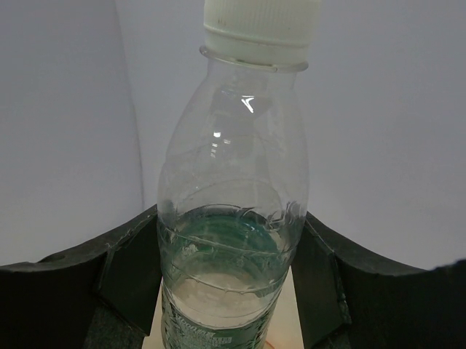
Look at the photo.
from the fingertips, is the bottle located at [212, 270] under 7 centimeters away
yes
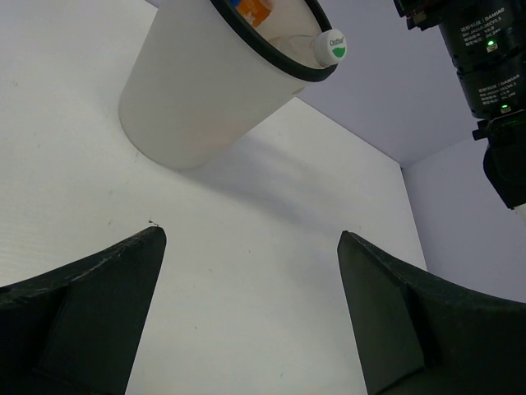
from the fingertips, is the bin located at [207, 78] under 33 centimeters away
yes
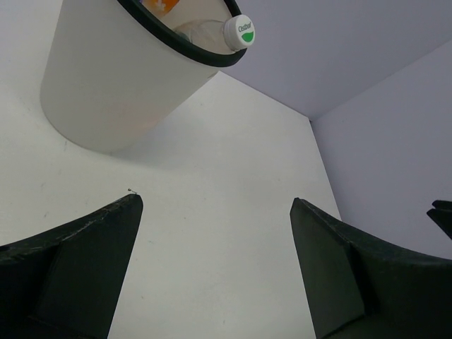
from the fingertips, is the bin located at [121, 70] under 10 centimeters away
no
